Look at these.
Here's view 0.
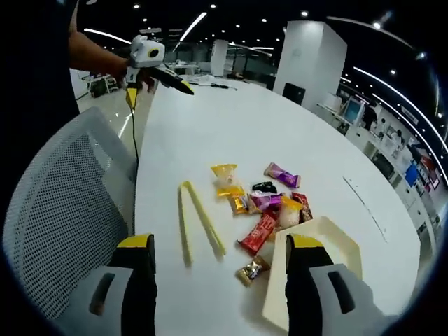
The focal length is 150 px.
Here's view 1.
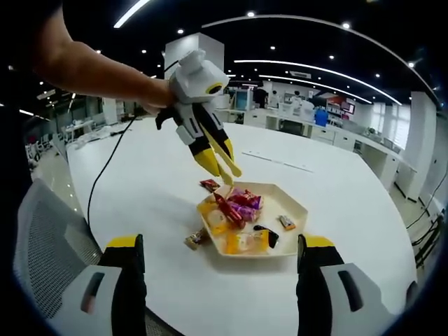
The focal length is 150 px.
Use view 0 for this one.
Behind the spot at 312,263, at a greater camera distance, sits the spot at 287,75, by 230.9 centimetres.
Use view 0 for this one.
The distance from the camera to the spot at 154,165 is 29.4 centimetres.
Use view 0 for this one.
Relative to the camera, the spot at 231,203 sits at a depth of 25.1 centimetres.
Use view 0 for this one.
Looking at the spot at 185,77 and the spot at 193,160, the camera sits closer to the spot at 193,160.
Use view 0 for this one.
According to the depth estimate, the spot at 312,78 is 186.7 centimetres from the camera.
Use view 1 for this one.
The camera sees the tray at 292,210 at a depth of 28.5 centimetres.
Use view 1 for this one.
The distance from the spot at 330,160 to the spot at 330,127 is 196.1 centimetres.
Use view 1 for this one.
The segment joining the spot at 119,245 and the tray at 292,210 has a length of 31.0 centimetres.
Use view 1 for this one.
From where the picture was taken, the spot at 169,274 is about 17.1 centimetres away.
